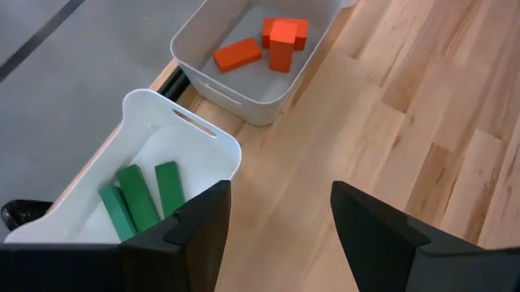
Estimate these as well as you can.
- fingertips to the orange block at 239,53 along approach axis: 281 mm
- claw tip to the salmon block at 282,40 distance: 251 mm
- distance, fingertips to the green bar block at 136,193: 243 mm
- the orange block at 239,53 lateral side: left
